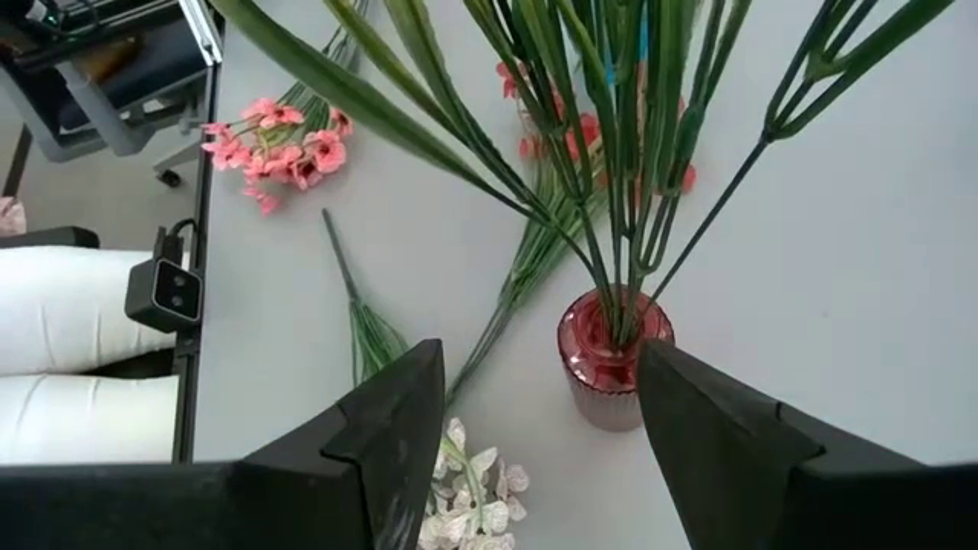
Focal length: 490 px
Prompt: Is the vase higher or lower than the gripper's aim point in the wrist camera, and by what distance? No need to be exact. Spell it out.
Response: down five centimetres

Prompt: The pink flower at pixel (324,145): still ahead of the fingertips after they advance 20 centimetres in the direction they face? Yes or no?
Response: yes

Prompt: Which direction and how far sideways to align the fingertips with the pink flower at pixel (324,145)? No need to be exact. Spell it out.
Response: left sixteen centimetres

Prompt: what's the side-to-side gap from the fingers to the vase
No need to be exact. Spell it out.
Response: right three centimetres

Prompt: Going 4.9 centimetres along the direction the fingers point: short of the vase still? Yes or no?
Response: yes

